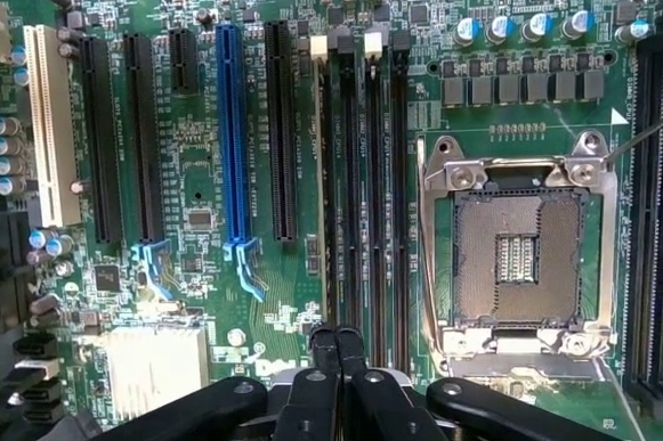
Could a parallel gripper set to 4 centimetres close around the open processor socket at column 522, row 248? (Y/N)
N
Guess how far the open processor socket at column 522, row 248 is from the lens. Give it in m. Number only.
0.184
